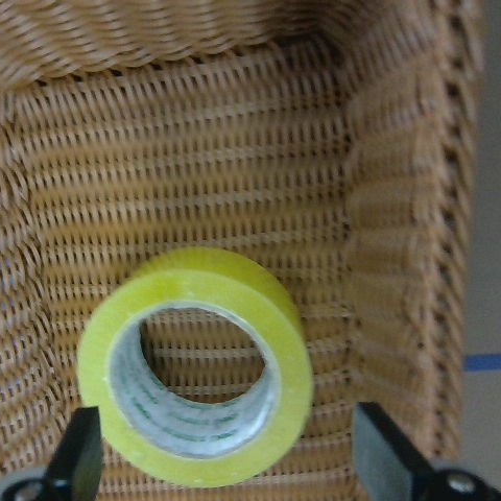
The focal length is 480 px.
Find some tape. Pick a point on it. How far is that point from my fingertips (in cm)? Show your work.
Where the fingertips would meet: pixel (223, 425), depth: about 16.0 cm
Tape: pixel (194, 444), depth: about 24.6 cm
Ahead = object depth - fingertip depth = 24.6 - 16.0 = 8.6 cm
Right of the fingertips: about -0.9 cm
Down from the fingertips: about 4.1 cm
Straight-line distance = sqrt(ahead^2 + right^2 + down^2) = sqrt(8.6^2 + (-0.9)^2 + 4.1^2) = 9.6 cm
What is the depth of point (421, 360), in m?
0.209
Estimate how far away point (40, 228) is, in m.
0.281
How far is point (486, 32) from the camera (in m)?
0.226
